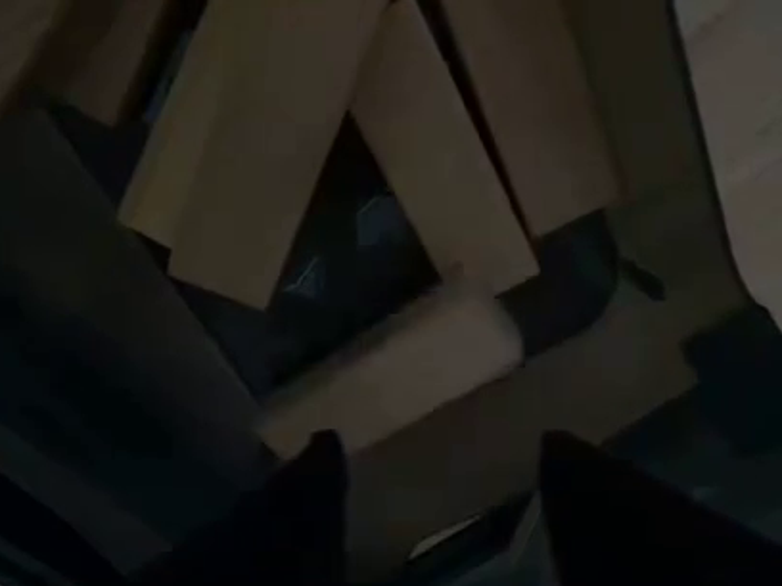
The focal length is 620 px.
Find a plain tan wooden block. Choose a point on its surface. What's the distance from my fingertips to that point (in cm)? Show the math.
Where the fingertips would meet: at (449, 458), depth ≈ 11.0 cm
Plain tan wooden block: at (411, 115), depth ≈ 14.5 cm
Forward = object depth − fingertip depth = 14.5 − 11.0 = 3.5 cm
Right of the fingertips ≈ -0.6 cm
Down from the fingertips ≈ -7.4 cm
Straight-line distance = √(forward² + right² + down²) = √(3.5² + (-0.6)² + (-7.4)²) = 8.2 cm
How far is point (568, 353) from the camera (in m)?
0.20
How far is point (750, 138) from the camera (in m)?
0.17
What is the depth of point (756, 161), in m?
0.18
